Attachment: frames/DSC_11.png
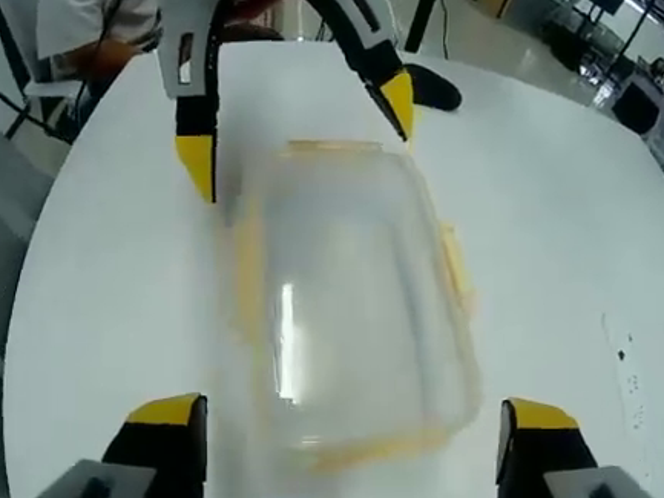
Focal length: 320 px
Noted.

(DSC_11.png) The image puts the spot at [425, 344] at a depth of two hundred nineteen millimetres.
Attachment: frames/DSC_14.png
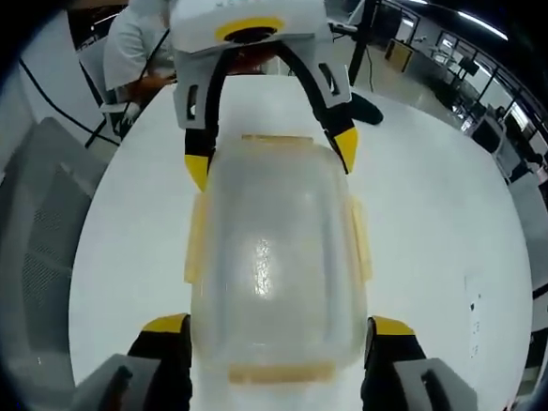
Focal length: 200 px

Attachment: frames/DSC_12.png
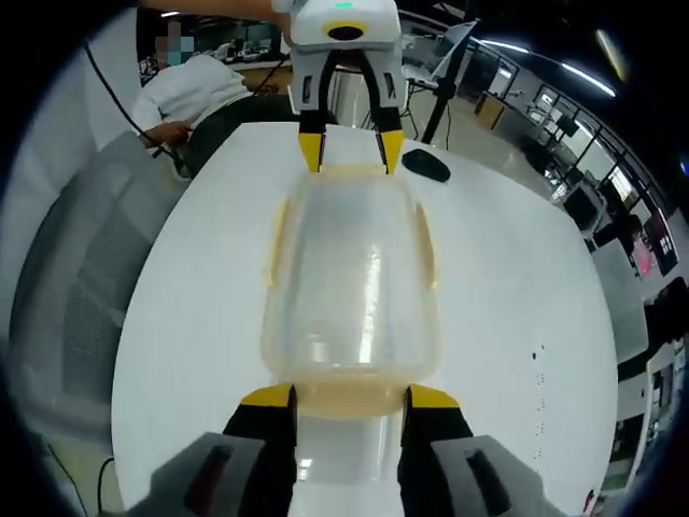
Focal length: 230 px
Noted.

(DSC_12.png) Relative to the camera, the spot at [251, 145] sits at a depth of three hundred seventy-seven millimetres.
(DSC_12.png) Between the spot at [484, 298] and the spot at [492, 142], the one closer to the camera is the spot at [484, 298].
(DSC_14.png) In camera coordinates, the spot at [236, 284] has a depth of one hundred thirty-seven millimetres.
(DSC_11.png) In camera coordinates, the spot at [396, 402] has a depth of one hundred ninety-seven millimetres.
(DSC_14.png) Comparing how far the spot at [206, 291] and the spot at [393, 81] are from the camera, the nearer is the spot at [206, 291].
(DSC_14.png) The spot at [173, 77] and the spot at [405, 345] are eight hundred seventy-three millimetres apart.
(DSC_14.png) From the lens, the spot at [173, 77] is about five hundred sixty-four millimetres away.
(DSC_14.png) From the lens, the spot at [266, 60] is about one hundred thirty-one millimetres away.
